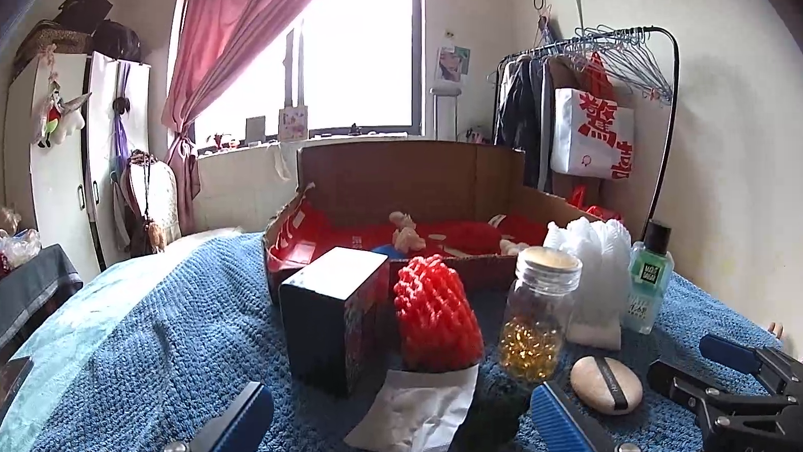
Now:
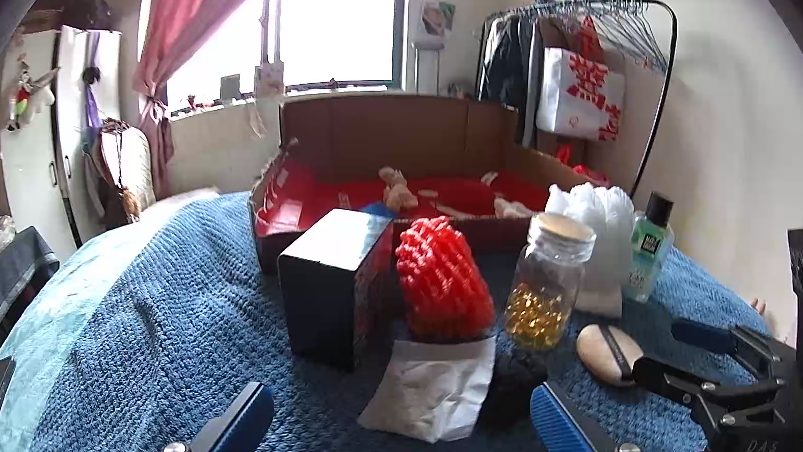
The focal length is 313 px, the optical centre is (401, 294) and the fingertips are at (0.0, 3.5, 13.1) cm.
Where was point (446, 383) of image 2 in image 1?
[428, 407]
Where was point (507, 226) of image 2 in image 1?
[506, 264]
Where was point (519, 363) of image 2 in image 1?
[499, 389]
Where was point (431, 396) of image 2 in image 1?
[414, 419]
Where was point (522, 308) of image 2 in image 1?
[512, 340]
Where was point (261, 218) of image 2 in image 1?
[273, 255]
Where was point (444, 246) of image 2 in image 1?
[436, 281]
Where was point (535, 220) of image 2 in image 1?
[522, 253]
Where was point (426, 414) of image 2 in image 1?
[408, 435]
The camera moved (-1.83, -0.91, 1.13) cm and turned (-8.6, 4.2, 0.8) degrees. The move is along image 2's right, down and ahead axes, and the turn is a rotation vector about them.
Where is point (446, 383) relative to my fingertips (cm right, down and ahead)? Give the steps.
Same point in image 1: (428, 407)
Lens distortion: small
Corrected for the turn = (428, 407) rotated by (8.6, -4.2, -0.8) degrees = (406, 356)
Disparity in x = 406 - 446 = -40 px
Pixels from centre = 406 - 401 = 5 px
Depth = (focal length · move right - pixels from centre · move ahead) / disparity = (313 · (-1.83) - 5 · 1.13) / (-40) = (-572.79 - 5.65) / (-40) = -578.44 / (-40) = 14.5 cm
Right of the camera ≈ 2.1 cm
Down from the camera ≈ 4.3 cm
Offset = (right, down, depth) - fingertips = (2.1, 4.3, 14.5) - (0.0, 3.5, 13.1) = (2.1, 0.8, 1.4) cm
If I closed now, would that point be between the fingertips? maybe
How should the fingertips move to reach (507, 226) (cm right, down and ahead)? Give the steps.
Same point in image 1: (506, 264)
Lens distortion: too large to triangulate
Depth by eye ≈ 25.5 cm
Right of the camera ≈ 9.1 cm
Down from the camera ≈ -5.9 cm
Offset = (right, down, depth) - fingertips = (9.1, -5.9, 25.5) - (0.0, 3.5, 13.1) = (9.1, -9.4, 12.4) cm
If I closed now, would that point be between the fingertips? no
